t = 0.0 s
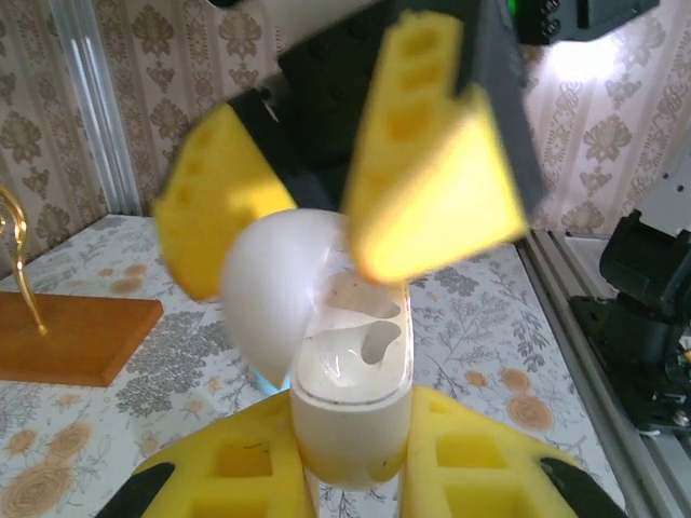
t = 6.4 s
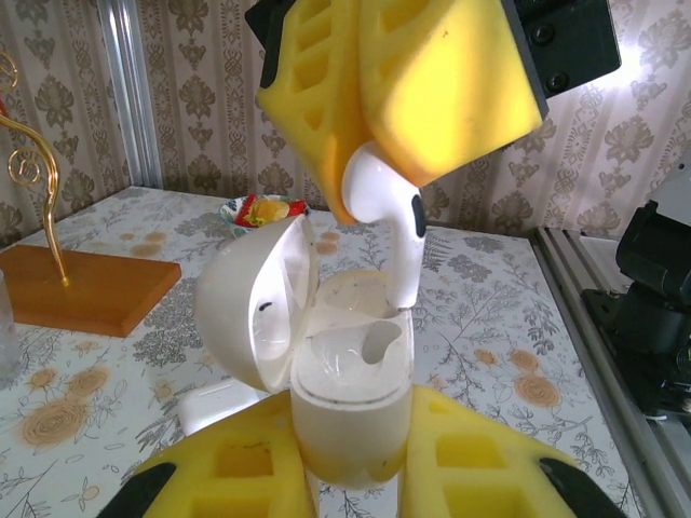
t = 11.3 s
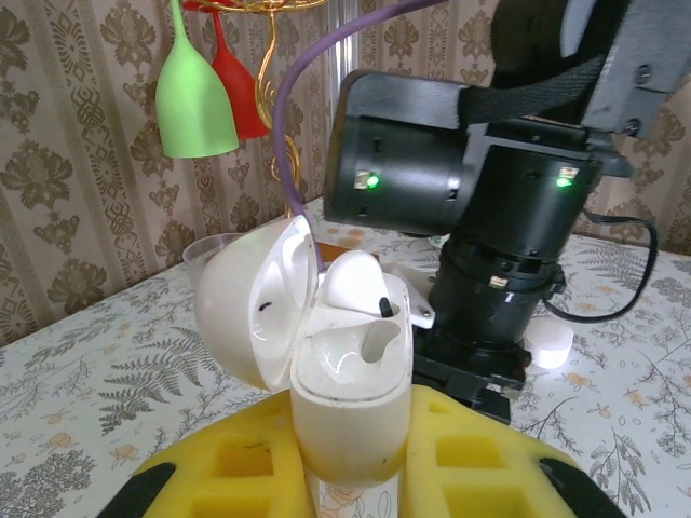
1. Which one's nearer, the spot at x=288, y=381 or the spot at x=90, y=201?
The spot at x=288, y=381
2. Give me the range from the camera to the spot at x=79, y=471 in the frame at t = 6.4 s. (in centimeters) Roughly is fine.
29 cm
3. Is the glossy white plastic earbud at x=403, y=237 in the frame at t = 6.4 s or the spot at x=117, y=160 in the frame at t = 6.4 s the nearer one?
The glossy white plastic earbud at x=403, y=237 in the frame at t = 6.4 s
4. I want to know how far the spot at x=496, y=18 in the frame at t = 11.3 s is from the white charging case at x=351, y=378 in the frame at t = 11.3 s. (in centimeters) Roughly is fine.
20 cm
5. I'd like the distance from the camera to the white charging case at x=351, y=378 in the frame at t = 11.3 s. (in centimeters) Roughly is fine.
7 cm
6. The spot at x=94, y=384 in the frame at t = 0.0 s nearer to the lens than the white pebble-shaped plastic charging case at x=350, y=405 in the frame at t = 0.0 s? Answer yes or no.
No
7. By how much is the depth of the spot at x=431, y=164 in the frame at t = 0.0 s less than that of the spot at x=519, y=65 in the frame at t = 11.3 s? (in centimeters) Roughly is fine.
11 cm
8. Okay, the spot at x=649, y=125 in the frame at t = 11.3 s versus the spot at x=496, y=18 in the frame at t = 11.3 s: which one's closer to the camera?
The spot at x=649, y=125 in the frame at t = 11.3 s
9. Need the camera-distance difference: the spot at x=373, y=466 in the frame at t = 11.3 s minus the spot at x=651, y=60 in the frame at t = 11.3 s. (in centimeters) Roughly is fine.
-8 cm
